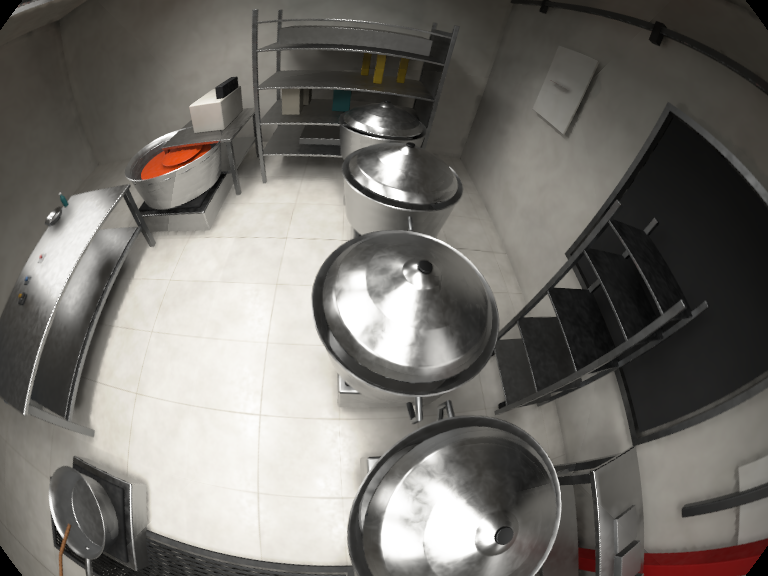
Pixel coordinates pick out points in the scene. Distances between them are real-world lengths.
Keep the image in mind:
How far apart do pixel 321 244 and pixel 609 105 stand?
121.33 inches

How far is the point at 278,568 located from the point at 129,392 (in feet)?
6.067

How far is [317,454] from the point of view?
1703mm

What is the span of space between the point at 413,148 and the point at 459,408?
2.061 metres

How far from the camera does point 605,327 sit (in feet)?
4.939

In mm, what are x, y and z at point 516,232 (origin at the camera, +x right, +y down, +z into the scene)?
(1573, -659, 3010)

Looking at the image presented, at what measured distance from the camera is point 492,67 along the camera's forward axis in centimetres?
310.1

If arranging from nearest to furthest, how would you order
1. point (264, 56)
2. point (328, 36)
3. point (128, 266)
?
1. point (328, 36)
2. point (128, 266)
3. point (264, 56)

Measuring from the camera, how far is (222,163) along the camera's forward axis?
2913 mm

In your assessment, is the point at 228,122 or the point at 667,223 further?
the point at 228,122

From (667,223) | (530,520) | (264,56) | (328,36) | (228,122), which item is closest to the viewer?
(530,520)

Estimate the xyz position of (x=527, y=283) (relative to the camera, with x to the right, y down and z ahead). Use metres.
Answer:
(1.584, -0.050, 2.800)

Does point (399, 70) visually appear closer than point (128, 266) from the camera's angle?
No

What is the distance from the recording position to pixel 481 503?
0.719 meters

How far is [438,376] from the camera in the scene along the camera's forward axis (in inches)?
44.97

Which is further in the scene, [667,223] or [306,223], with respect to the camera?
[306,223]

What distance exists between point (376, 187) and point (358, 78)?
2142 millimetres

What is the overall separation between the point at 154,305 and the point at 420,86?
3967mm

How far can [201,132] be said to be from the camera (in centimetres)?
249.5

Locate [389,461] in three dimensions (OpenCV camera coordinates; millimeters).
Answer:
(30, 932, 1298)

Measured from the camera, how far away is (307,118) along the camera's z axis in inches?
109.98

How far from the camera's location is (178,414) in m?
1.615

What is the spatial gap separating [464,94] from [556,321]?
3689 mm
